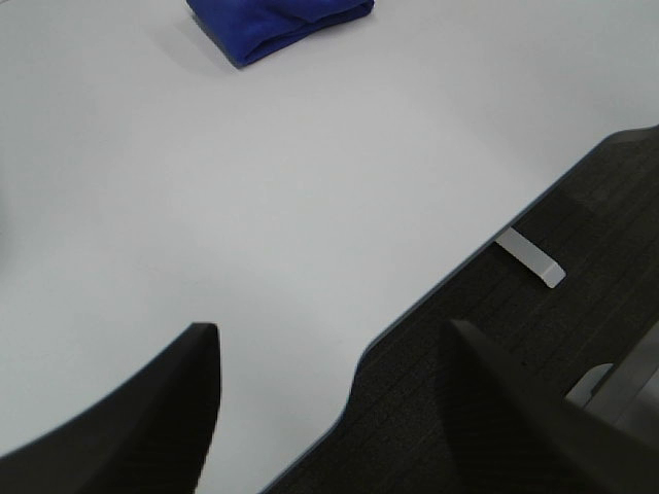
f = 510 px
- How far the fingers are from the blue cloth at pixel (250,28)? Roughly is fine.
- Approximately 18 inches.
